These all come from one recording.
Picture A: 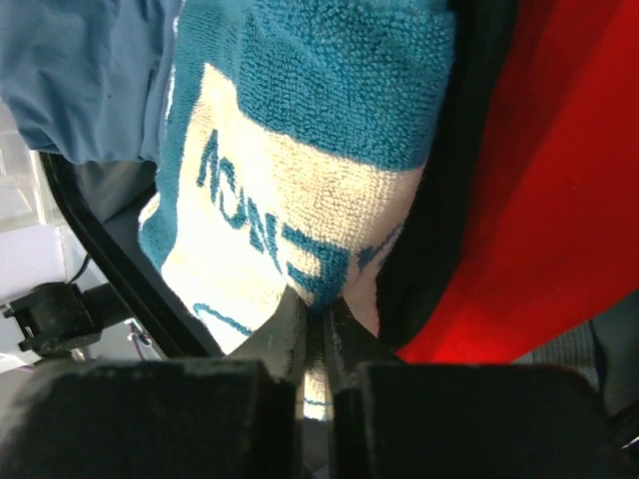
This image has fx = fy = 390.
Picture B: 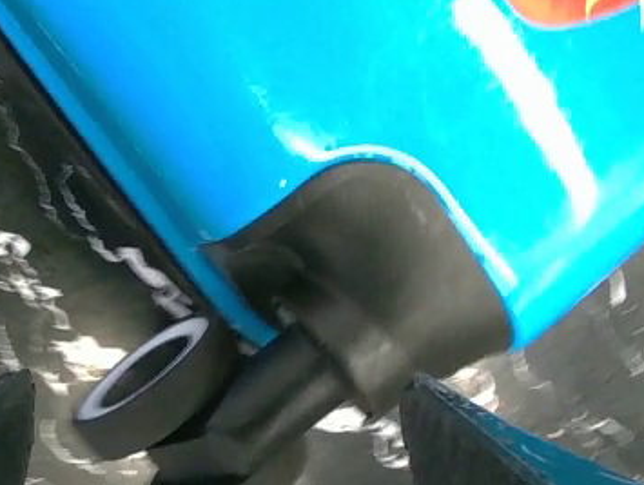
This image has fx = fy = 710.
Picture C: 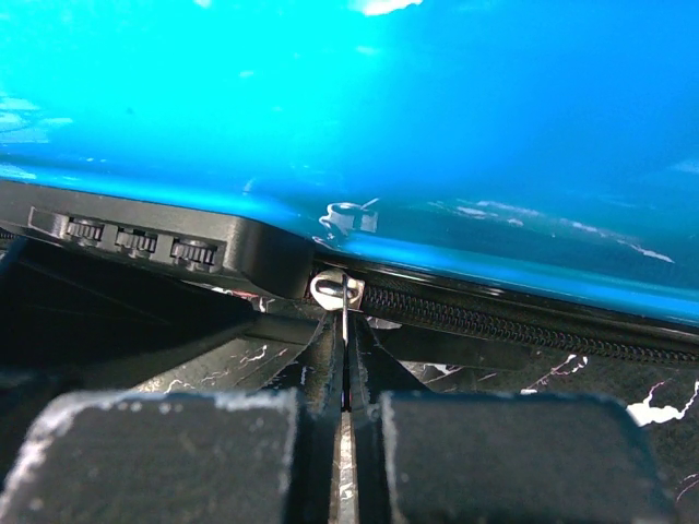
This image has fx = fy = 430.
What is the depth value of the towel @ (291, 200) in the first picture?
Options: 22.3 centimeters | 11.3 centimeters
11.3 centimeters
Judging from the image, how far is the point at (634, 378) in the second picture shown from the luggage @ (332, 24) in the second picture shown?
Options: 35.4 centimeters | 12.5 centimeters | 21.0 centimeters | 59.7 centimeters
35.4 centimeters
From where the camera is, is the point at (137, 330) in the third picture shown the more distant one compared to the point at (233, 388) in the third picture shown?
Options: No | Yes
No
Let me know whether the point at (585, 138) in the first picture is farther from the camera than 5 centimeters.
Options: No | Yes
Yes
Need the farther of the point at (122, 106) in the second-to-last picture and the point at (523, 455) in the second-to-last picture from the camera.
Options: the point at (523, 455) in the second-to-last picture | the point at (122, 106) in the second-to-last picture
the point at (122, 106) in the second-to-last picture
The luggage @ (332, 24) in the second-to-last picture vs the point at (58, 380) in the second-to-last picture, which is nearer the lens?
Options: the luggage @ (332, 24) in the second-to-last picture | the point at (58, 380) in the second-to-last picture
the luggage @ (332, 24) in the second-to-last picture
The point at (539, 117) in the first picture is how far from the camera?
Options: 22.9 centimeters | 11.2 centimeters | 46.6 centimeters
11.2 centimeters
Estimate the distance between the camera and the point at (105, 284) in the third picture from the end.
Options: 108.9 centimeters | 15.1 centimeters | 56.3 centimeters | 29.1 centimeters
56.3 centimeters
